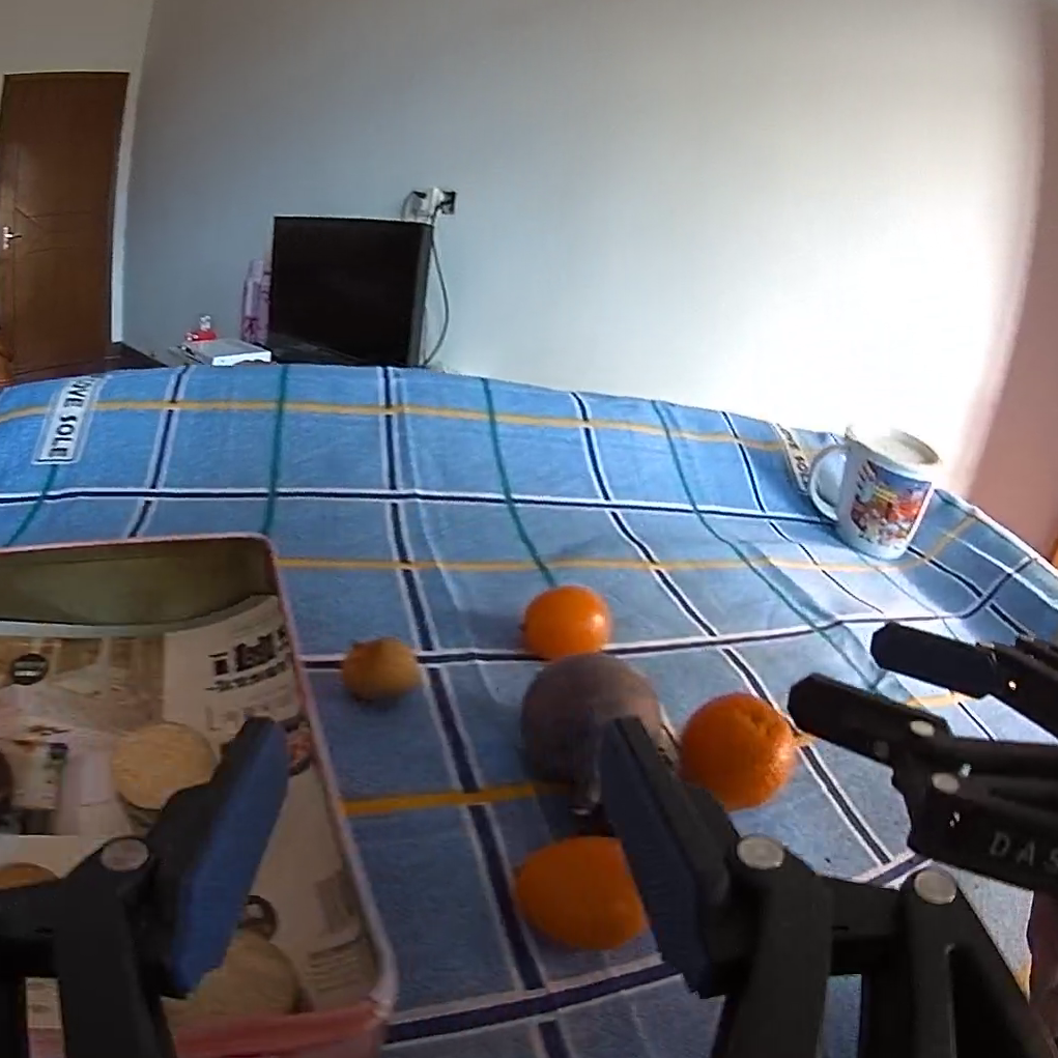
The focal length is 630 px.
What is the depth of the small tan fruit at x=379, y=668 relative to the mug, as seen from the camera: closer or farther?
closer
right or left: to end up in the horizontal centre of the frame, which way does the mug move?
left
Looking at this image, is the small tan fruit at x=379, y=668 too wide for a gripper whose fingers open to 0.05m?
no
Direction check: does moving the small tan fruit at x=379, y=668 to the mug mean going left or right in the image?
right
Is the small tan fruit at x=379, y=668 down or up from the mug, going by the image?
down
